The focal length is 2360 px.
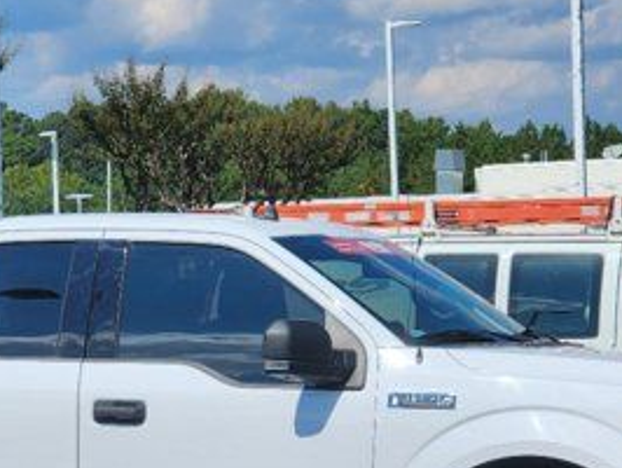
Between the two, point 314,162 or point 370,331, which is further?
point 314,162

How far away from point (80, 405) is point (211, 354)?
0.62 metres

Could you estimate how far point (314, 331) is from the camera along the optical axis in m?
9.87

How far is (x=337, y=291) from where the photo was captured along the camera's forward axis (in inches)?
405

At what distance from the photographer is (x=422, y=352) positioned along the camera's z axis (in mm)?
10073

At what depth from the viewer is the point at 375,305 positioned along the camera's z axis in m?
10.3

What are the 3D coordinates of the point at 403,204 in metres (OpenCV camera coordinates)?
(0.89, -0.28, 22.94)

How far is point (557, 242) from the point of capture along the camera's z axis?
17.0 m

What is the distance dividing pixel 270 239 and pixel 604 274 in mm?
6768

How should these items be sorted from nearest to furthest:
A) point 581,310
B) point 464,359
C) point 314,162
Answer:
point 464,359
point 581,310
point 314,162

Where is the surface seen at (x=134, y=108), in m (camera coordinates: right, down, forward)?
(-4.27, -3.03, 57.23)

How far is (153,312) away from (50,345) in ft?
1.64

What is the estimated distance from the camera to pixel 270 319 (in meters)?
10.3

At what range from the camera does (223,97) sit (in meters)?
59.7

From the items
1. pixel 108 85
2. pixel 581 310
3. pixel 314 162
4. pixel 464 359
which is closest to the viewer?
pixel 464 359

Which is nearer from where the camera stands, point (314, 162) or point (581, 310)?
point (581, 310)

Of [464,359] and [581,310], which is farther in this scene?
[581,310]

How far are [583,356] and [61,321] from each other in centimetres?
231

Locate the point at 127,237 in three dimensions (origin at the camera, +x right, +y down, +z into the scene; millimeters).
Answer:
(-830, 15, 10665)

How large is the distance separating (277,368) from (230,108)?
52872 mm

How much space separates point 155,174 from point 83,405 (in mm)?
48131

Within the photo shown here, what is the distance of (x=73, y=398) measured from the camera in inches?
406

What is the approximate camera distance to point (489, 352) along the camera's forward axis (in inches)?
400
